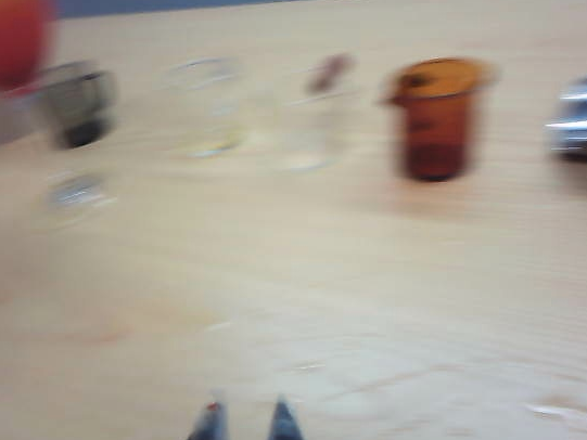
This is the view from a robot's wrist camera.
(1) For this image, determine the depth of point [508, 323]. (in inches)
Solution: Estimated at 9.0 in.
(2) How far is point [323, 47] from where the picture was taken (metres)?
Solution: Estimated at 0.553 m.
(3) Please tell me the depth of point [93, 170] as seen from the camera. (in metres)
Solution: Somewhere near 0.423 m.
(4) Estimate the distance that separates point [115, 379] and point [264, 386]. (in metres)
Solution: Close to 0.077 m.
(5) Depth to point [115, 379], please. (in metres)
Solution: 0.247 m or so.
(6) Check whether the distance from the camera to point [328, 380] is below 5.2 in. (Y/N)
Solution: N.
